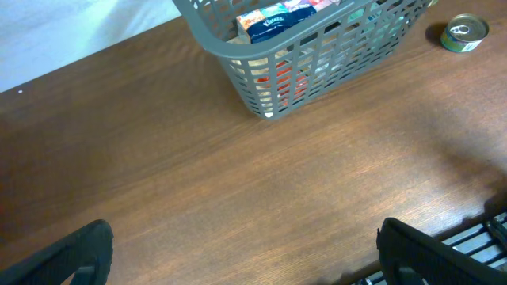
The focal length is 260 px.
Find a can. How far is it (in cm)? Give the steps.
Pixel: (467, 30)
Opposite edges: (449, 22), (479, 44)
Size in the image = sqrt((479 - 449)^2 + (44 - 22)^2) = 37 px
Actual size: about 7.5 cm
Distance from the camera = focal length * actual size / size in the image = 260 * 7.5 / 37 = 52.7 cm
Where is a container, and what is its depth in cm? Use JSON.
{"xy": [328, 48], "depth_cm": 39.1}
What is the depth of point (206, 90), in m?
0.603
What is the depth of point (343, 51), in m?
0.408
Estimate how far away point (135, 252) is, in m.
0.489
